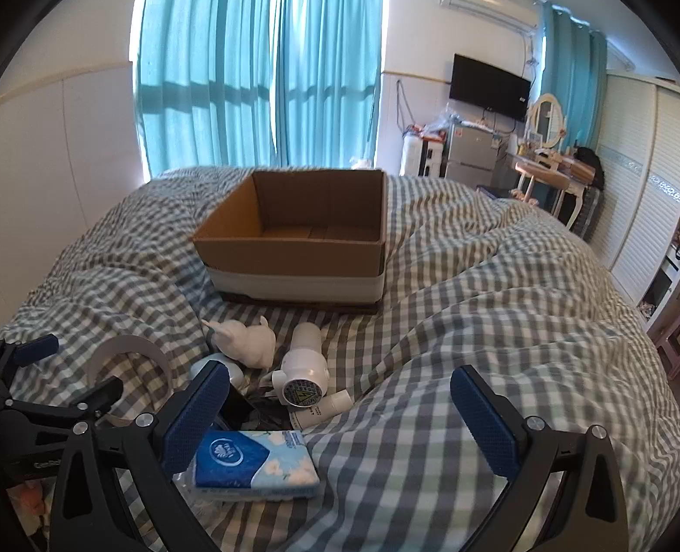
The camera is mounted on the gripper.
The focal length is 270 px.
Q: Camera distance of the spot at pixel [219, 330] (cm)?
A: 23.8 cm or so.
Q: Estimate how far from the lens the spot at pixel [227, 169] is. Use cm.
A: The depth is 75.1 cm.
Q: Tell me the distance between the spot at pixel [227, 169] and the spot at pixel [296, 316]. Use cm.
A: Close to 65.1 cm.
